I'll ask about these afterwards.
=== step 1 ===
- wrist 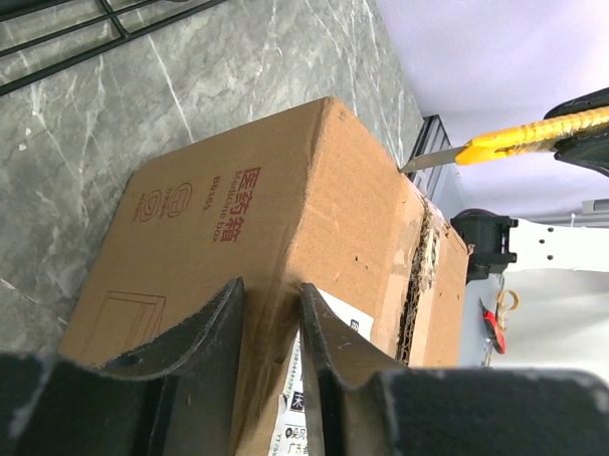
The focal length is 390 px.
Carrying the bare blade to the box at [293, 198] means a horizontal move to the left in the frame.
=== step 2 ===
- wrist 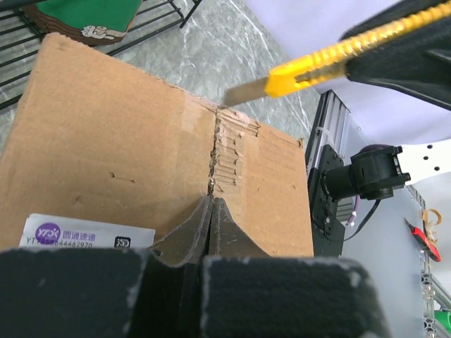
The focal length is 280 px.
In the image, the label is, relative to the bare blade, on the left.
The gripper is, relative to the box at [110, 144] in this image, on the right.
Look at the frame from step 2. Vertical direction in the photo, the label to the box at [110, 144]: up.
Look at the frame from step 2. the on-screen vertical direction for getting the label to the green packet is up
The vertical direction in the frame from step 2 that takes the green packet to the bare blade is down.
